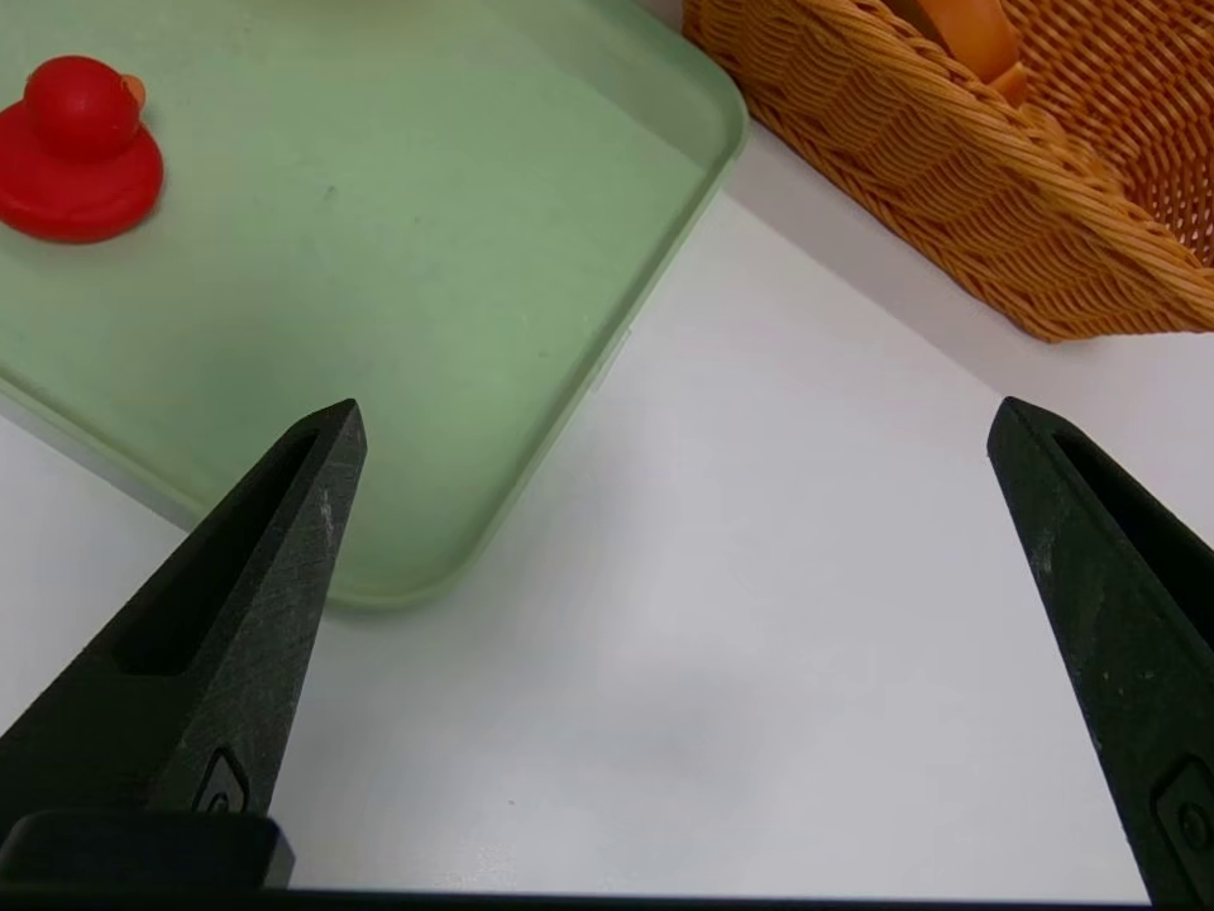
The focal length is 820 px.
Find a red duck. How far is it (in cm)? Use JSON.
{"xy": [66, 152], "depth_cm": 22.2}
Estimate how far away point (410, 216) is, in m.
0.28
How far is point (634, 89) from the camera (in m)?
0.34
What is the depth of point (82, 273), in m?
0.24
